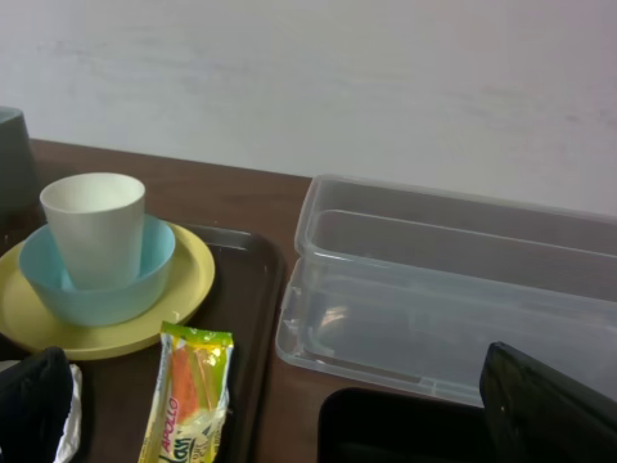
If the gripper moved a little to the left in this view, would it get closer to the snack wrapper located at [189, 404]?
yes

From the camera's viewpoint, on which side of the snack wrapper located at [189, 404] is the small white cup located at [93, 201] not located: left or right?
right

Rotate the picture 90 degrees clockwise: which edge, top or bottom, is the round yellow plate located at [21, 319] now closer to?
top

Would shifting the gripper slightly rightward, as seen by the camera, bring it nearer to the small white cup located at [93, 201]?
no

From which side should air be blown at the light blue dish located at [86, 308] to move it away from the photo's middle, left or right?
right

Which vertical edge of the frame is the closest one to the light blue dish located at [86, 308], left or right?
left

